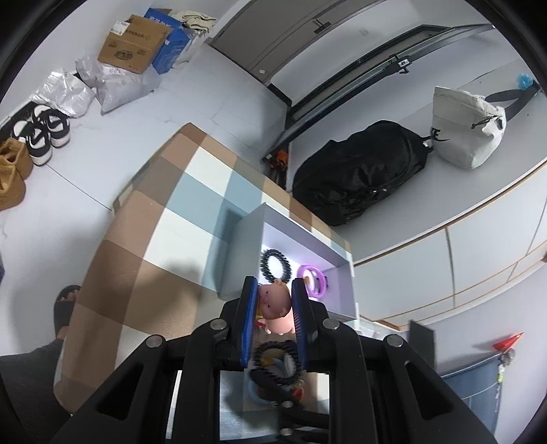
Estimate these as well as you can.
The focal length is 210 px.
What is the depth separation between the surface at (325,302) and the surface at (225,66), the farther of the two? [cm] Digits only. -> 118.5
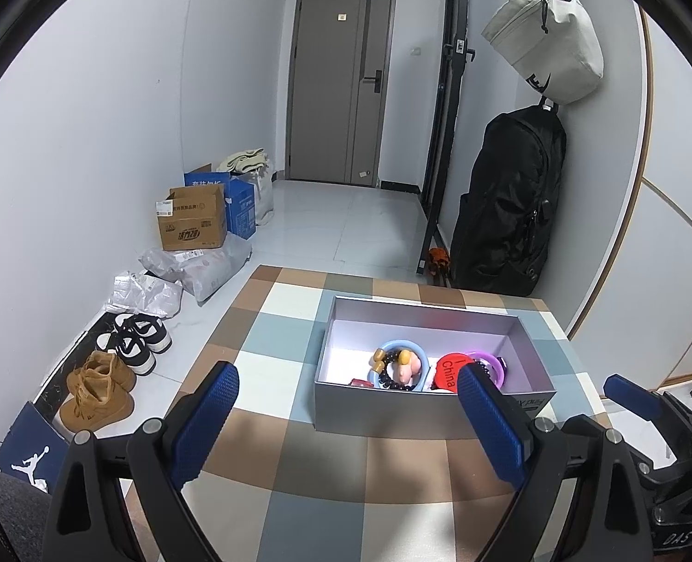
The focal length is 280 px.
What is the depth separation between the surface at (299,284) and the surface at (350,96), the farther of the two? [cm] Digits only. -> 166.5
